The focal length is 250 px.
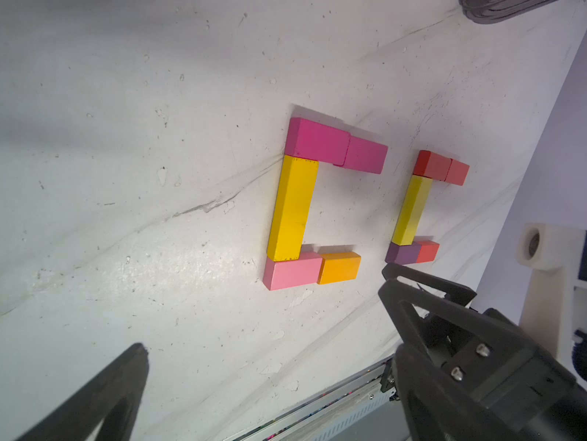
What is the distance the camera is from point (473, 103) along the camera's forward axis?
36.5 centimetres

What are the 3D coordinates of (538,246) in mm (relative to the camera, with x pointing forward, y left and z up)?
(193, -175, -17)

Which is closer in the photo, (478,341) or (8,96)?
(8,96)

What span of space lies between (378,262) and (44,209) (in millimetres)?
346

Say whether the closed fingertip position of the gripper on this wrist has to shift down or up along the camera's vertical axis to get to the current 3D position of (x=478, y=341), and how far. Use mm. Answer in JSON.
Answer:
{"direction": "down", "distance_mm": 25}

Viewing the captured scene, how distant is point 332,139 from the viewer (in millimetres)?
217

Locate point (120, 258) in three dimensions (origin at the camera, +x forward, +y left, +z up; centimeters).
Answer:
(16.1, 11.9, -2.4)

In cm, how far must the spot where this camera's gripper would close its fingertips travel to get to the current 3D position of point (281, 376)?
24.9

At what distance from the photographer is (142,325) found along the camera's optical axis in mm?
184

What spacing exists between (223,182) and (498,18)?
1.110 feet

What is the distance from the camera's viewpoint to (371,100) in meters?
0.250

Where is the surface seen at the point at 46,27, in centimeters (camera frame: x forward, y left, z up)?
(11.0, 12.1, 8.9)

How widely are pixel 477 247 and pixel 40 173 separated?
2.281 feet

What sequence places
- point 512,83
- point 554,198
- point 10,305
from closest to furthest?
1. point 10,305
2. point 512,83
3. point 554,198

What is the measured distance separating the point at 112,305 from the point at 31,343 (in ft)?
0.155

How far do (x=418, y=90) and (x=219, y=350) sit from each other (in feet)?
1.094

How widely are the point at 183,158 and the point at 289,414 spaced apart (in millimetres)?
351

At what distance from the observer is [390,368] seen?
494 millimetres

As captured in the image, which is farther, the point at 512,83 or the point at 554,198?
the point at 554,198

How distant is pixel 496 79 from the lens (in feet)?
1.250

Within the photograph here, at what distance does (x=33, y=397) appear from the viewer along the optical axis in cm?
15.6

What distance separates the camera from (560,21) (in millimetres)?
440

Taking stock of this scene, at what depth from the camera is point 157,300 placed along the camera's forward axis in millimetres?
185

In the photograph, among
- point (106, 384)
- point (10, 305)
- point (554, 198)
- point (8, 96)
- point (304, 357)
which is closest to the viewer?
point (106, 384)

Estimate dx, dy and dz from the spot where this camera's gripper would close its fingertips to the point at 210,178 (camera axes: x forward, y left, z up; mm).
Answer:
(84, 55, 79)

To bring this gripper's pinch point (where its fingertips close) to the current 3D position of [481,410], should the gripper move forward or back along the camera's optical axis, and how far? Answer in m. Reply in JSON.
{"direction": "back", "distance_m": 0.027}

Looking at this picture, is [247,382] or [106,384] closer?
[106,384]
